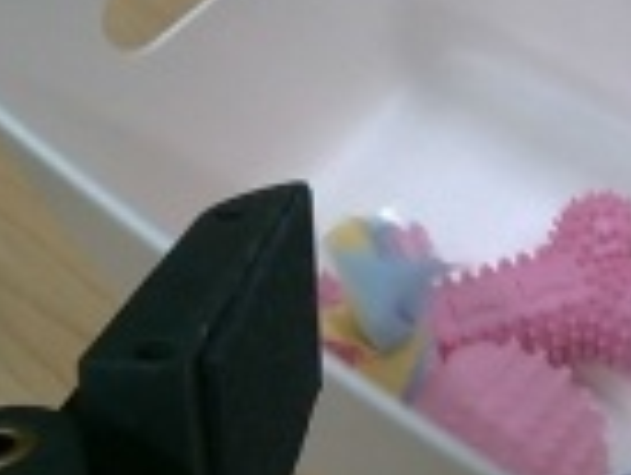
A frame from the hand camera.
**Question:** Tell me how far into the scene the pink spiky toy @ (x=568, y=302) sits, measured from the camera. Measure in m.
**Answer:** Somewhere near 0.272 m.

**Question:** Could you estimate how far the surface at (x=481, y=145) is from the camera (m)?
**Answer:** Roughly 0.346 m.

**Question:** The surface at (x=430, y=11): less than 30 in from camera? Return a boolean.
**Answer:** true

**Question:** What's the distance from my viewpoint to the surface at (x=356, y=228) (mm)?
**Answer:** Maybe 303 mm.

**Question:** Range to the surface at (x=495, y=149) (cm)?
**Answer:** The camera is 34.4 cm from the surface at (x=495, y=149).

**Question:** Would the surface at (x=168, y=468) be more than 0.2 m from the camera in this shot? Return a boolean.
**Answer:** false

